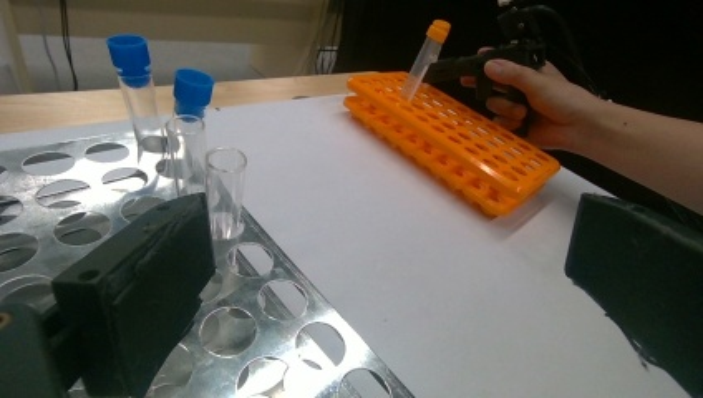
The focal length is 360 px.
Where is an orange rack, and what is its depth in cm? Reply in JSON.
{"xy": [489, 165], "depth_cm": 35.5}
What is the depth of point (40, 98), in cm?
35.1
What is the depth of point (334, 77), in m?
0.614
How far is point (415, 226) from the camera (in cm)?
32.1
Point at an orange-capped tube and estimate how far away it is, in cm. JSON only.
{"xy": [438, 30], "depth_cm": 38.3}
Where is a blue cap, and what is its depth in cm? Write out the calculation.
Location: (128, 47)
Opposite edges: (114, 64), (147, 56)
Apparent span = √((147 − 114)² + (64 − 56)²) = 34 px
Actual span ≈ 1.5 cm
Depth = focal length × actual span ÷ apparent span = 360 × 1.5 ÷ 34 = 15.9 cm
